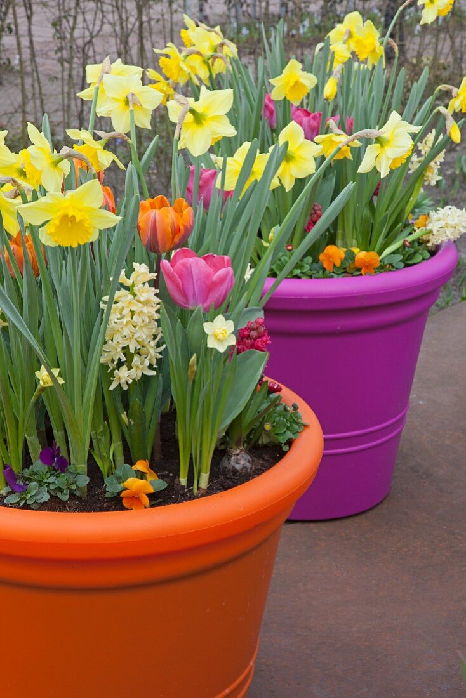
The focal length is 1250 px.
From where this photo was taken, how far away is the rim of magenta pot at [374, 282]?
A. 1.75 m
B. 3.38 m
Answer: A
Could you tell me how far apart the magenta plastic planter pot at [353, 372] and the cluster of yellow daffodils at [120, 93] really are?
A. 0.70 m
B. 1.00 m
Answer: A
whether the magenta plastic planter pot at [353, 372] is farther from the viewer than the pink tulip flower at [197, 279]
A. No
B. Yes
Answer: B
Please tell me the depth of the spot at pixel [432, 380] as seen from the camera.
A. 5.04 m
B. 2.53 m
Answer: B
So which is further, the yellow daffodil flower at [70, 216] or the cluster of yellow daffodils at [120, 93]?
A. the cluster of yellow daffodils
B. the yellow daffodil flower
Answer: A
